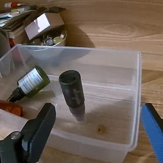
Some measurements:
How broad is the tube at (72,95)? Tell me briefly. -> The width of the tube at (72,95) is 25 mm.
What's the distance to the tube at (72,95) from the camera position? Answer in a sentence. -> The image puts the tube at (72,95) at a depth of 170 mm.
